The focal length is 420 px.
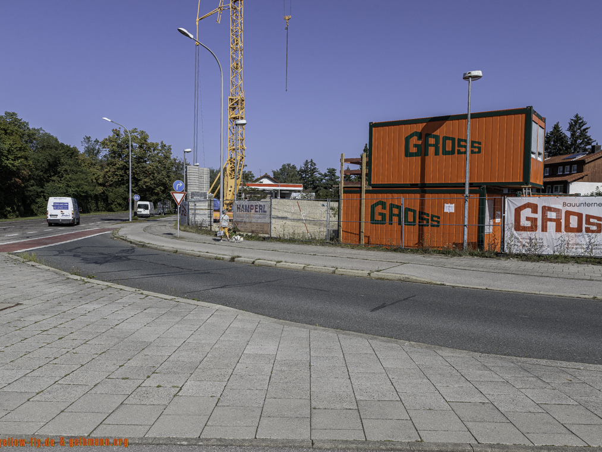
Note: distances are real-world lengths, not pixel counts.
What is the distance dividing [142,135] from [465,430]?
4795 cm

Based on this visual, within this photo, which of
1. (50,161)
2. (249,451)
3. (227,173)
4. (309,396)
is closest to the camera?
(249,451)

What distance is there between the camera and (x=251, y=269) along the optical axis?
39.7 feet

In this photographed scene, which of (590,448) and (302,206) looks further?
(302,206)

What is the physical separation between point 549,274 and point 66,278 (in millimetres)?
12005

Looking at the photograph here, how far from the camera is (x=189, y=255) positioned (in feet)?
50.8

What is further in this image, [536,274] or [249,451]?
[536,274]

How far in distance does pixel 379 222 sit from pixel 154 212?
54.7 metres

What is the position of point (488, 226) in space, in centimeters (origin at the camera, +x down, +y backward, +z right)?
(1, -1548, 692)

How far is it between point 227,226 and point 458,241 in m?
10.4

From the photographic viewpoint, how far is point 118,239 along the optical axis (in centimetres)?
2195

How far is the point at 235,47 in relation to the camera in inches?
1692

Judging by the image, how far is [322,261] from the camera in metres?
13.0

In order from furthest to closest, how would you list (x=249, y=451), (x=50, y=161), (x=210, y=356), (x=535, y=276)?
1. (x=50, y=161)
2. (x=535, y=276)
3. (x=210, y=356)
4. (x=249, y=451)

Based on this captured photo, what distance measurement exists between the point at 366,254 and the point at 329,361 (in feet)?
34.5

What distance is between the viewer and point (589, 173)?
48705mm

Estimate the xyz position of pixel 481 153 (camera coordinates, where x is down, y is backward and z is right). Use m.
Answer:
(-2.75, -15.80, 6.80)

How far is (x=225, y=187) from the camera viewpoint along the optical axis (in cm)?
3905

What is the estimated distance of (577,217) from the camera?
43.7 ft

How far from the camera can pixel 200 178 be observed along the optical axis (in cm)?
4897

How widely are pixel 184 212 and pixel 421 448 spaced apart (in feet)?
105

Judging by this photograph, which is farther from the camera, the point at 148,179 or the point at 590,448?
the point at 148,179

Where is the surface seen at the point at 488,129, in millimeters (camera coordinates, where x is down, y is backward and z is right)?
(-3595, -15582, 6992)
